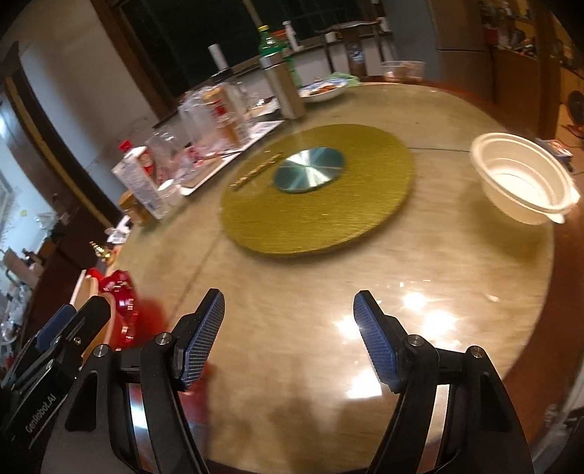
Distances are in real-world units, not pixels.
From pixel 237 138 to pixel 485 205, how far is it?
0.51m

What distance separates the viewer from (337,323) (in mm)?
215

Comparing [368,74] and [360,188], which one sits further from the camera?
[368,74]

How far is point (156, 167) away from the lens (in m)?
0.46

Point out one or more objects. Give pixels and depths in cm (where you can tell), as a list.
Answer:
- gold turntable (317, 188): 32.4 cm
- round beige table (366, 263): 24.6 cm
- white plastic bowl (524, 176)
- steel flask (282, 86): 48.0 cm

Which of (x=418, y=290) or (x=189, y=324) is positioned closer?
(x=189, y=324)

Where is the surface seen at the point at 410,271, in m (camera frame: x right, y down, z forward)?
(0.124, 0.036, 0.220)

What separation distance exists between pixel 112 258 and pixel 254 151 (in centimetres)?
47.0

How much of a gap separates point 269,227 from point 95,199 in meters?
1.72

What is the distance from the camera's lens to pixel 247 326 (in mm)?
246

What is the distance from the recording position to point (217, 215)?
0.41 metres

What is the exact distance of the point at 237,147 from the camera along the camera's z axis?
1.699 feet

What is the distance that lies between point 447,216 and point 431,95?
1.510 feet

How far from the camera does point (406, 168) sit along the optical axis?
0.29 metres

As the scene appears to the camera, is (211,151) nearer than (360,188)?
No

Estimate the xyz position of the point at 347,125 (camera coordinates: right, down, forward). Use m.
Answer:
(0.113, -0.226, 0.424)

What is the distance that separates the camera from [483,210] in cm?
22.2

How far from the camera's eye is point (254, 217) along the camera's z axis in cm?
33.2
